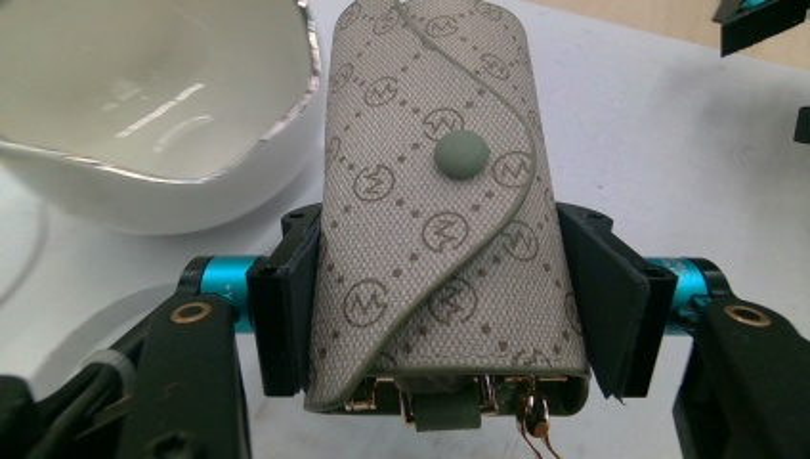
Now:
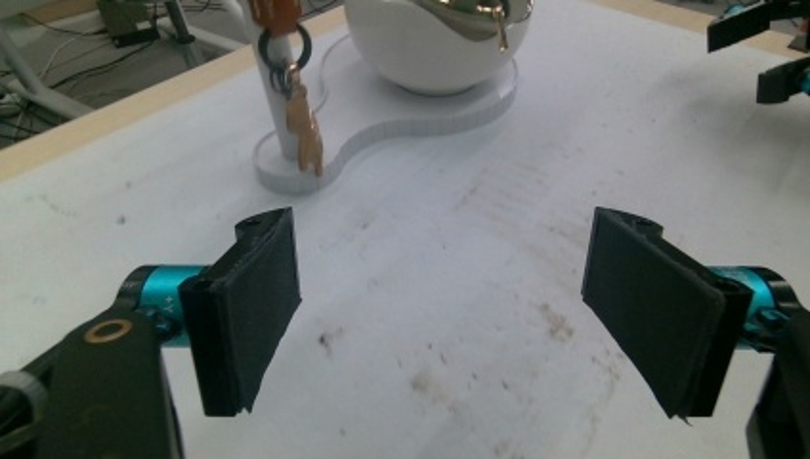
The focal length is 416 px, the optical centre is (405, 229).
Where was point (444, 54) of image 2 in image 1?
[152, 201]
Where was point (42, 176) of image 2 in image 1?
out of view
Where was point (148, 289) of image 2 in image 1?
on the gripper
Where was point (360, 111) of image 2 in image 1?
[75, 278]
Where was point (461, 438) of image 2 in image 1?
out of view
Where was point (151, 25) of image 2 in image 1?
out of view
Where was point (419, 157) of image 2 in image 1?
hidden
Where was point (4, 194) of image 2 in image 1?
out of view
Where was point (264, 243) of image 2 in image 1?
on the gripper
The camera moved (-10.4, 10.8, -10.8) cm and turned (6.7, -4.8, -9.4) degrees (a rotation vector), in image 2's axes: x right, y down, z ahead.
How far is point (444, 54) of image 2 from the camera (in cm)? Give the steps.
Same point in image 1: (152, 201)
Lens distortion: small
With the camera's turn undone = (152, 201) rotated by (-6.7, 4.8, 9.4) degrees = (202, 214)
Parallax in x = 202 − 444 = -242 px
Pixels from centre = 202 − 405 = -203 px
Depth = (focal length × move right − pixels from centre × move ahead) / parallax = (416 × (-10.4) − (-203) × (-10.8)) / (-242) = (-4326.4 − 2192.4) / (-242) = -6518.8 / (-242) = 26.9 cm
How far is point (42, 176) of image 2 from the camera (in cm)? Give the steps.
Same point in image 1: out of view, so can't triangulate
Estimated depth ≈ 27.6 cm
